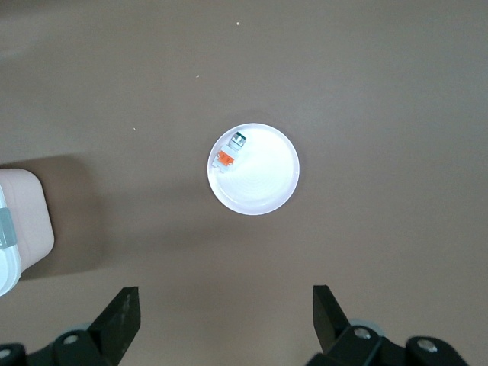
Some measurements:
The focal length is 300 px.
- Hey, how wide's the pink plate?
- Looks like 0.188 metres.
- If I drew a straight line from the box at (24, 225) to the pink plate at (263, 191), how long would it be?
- Roughly 0.456 metres in a straight line.
